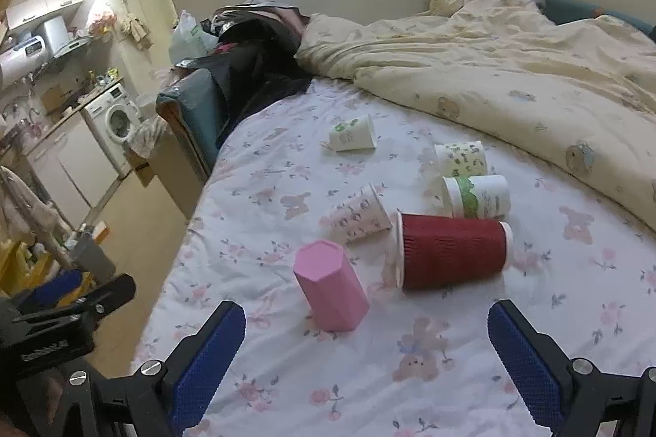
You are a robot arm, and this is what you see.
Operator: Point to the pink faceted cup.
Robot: (329, 291)
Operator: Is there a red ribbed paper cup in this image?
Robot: Yep
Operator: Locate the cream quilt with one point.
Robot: (551, 88)
